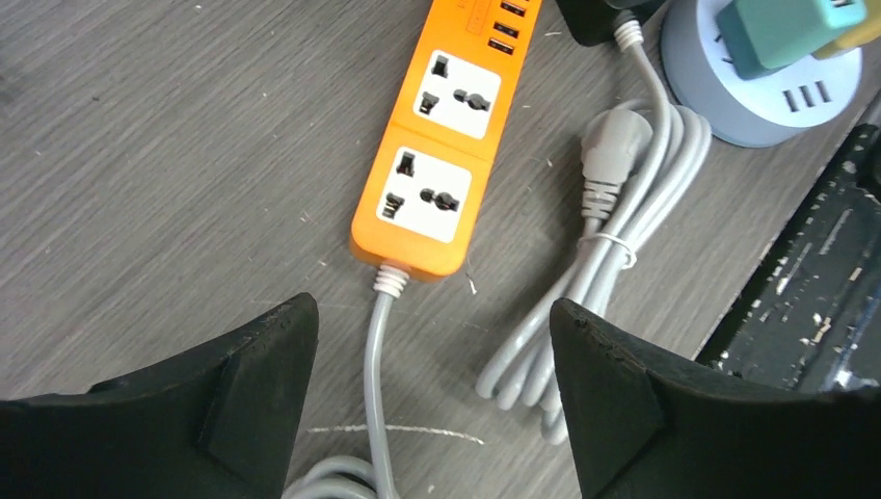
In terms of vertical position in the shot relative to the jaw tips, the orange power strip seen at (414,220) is further up.
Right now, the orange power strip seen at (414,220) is 4.9 cm from the gripper tips.
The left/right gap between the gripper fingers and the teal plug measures 16.1 cm right.
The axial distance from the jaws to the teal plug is 13.3 cm.
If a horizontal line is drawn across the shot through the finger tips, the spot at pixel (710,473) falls below it.
